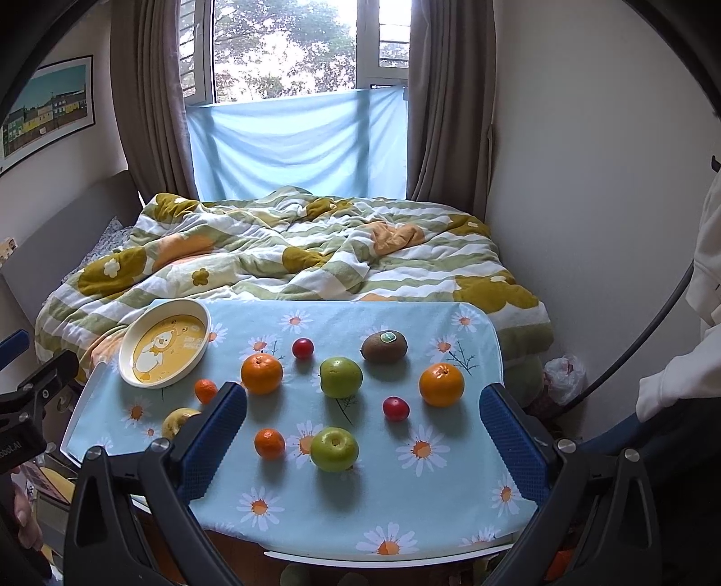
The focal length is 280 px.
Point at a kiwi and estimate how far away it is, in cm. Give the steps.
Pixel: (386, 346)
Opposite edges: (361, 353), (406, 342)
Span in the image = sqrt((406 - 361)^2 + (353 - 342)^2) = 46 px
Actual span: about 6.5 cm
Depth = focal length * actual span / span in the image = 280 * 6.5 / 46 = 39.6 cm
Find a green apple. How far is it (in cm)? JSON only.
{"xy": [334, 446], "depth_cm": 26.0}
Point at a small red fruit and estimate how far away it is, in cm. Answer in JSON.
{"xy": [396, 409], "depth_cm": 31.7}
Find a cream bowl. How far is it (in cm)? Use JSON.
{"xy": [161, 332], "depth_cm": 42.1}
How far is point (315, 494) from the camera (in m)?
0.26
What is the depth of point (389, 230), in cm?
104.6
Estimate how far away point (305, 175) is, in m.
1.48
